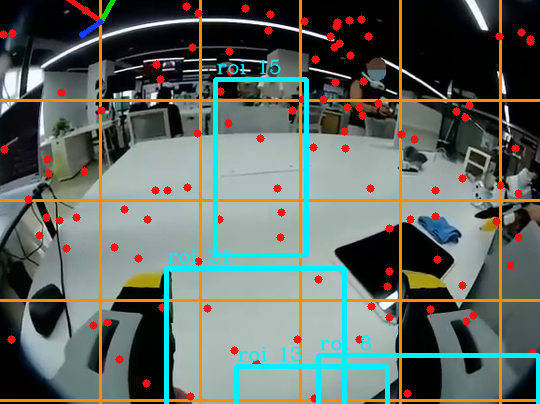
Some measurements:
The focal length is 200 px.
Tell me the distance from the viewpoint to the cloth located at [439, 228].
About 0.342 meters.
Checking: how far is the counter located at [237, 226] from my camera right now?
About 0.385 meters.
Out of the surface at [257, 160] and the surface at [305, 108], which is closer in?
The surface at [257, 160].
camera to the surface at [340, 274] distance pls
About 0.279 meters.
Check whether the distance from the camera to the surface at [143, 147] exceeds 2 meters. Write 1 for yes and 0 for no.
0
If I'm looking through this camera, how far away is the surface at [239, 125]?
About 1.205 meters.
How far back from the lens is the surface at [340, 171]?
About 0.665 meters.
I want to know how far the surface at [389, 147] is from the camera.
About 1.145 meters.
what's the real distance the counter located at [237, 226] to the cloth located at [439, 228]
About 0.473 meters.
